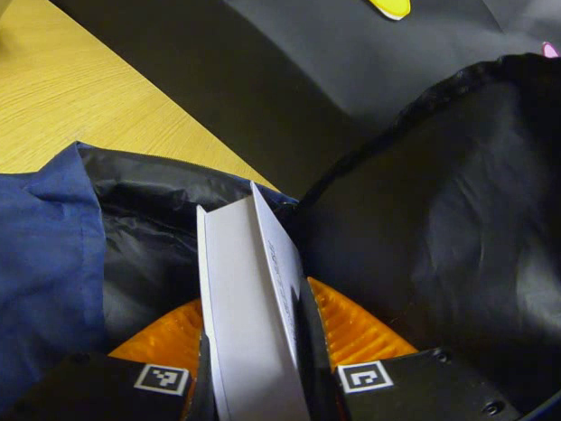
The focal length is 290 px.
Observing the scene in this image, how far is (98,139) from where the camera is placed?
0.23 metres

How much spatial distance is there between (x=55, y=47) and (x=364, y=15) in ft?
1.39

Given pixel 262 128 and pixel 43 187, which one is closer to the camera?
pixel 43 187

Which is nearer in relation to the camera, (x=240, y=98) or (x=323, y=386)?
(x=323, y=386)

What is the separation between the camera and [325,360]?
0.09m

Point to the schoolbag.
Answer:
(23, 272)

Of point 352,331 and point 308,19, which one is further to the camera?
point 308,19

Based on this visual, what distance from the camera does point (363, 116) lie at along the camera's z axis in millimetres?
382

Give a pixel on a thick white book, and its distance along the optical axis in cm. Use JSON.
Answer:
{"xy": [256, 354], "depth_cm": 10.0}

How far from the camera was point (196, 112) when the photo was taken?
39.9 cm

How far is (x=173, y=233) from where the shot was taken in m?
0.20

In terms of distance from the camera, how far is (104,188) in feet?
0.52

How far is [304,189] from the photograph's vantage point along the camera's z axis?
473 mm

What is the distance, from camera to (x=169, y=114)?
1.194 ft

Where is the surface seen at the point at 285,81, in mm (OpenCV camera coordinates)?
(8, -200, 357)

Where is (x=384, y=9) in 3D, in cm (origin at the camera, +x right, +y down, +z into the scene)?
(15.6, -31.2, 28.8)

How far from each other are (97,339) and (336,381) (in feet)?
0.42

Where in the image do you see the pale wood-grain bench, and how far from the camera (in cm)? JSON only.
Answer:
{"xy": [46, 109], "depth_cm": 18.4}

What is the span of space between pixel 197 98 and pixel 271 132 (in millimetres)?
127

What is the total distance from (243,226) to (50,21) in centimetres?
45.2
